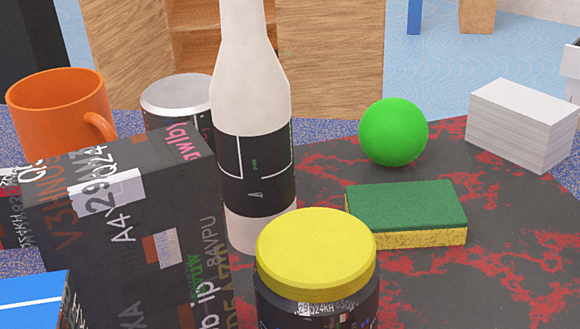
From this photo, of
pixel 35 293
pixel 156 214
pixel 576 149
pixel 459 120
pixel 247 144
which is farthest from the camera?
pixel 459 120

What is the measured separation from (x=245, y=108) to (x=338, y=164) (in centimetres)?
20.3

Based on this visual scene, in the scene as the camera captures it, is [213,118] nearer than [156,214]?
No

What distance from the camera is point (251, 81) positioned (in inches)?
16.84

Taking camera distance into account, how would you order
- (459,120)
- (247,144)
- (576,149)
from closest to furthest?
(247,144) → (576,149) → (459,120)

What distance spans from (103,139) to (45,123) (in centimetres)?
5.7

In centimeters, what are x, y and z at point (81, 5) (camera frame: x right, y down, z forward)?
(-50.7, -38.7, 150.5)

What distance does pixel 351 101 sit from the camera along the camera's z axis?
80.01 inches

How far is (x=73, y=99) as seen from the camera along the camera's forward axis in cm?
62.7

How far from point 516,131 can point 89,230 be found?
16.68 inches

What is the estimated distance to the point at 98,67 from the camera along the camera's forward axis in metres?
1.596

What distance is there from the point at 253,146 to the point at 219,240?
0.398 ft

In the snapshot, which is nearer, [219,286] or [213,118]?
[219,286]

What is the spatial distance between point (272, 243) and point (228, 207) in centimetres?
13.8

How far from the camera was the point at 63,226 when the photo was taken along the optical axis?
0.295 m

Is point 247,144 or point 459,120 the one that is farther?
point 459,120

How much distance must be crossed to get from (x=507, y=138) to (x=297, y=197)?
0.693ft

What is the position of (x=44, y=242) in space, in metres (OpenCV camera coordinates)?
(-0.117, 0.037, 0.295)

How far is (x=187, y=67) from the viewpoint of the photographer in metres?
2.023

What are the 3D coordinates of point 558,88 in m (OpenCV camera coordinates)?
(1.099, -0.309, 2.532)

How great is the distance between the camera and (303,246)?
36.1 cm

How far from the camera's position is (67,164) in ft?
1.016

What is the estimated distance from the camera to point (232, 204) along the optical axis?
1.604 ft
